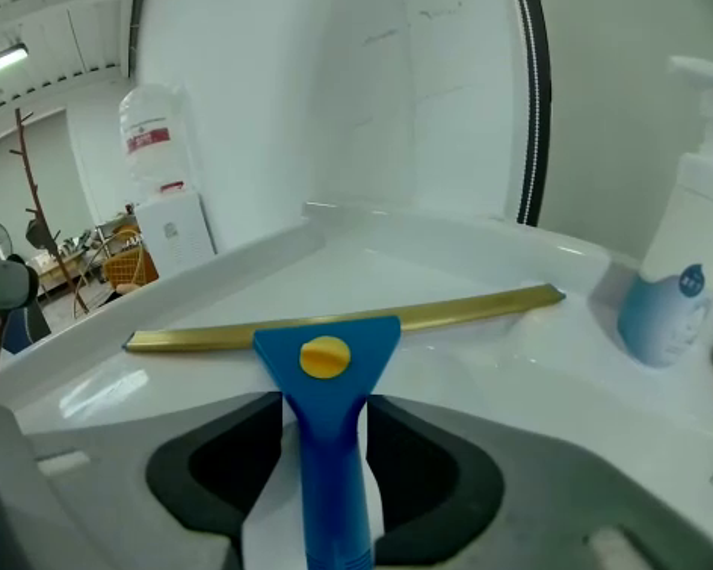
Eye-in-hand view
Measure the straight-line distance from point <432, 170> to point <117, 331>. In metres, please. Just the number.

0.344

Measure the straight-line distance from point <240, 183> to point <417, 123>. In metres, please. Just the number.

0.492

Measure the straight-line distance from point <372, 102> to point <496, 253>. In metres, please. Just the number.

0.205

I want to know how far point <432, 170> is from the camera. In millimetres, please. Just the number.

213

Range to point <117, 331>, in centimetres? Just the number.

14.0

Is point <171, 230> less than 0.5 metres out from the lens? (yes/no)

No.

